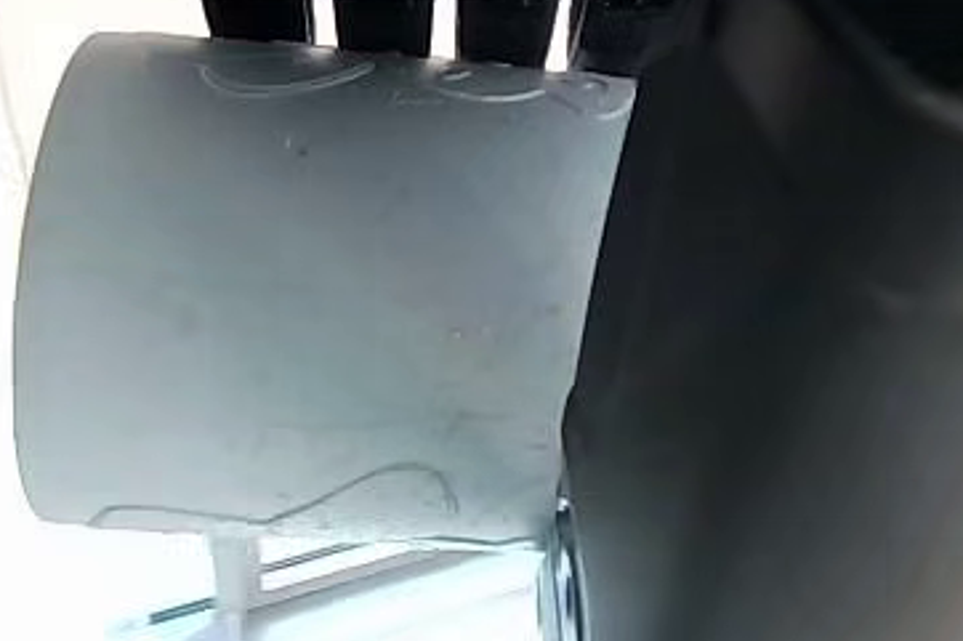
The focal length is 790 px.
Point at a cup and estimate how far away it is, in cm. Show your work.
Pixel: (309, 293)
Opposite edges: (292, 536), (336, 54)
Apparent size = √((336 − 292)² + (536 − 54)²) = 484 px
True size ≈ 5.5 cm
Depth = focal length × true size / apparent size = 790 × 5.5 / 484 = 9.0 cm
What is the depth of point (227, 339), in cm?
8.4
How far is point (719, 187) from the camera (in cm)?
5.1
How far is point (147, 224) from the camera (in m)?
0.085
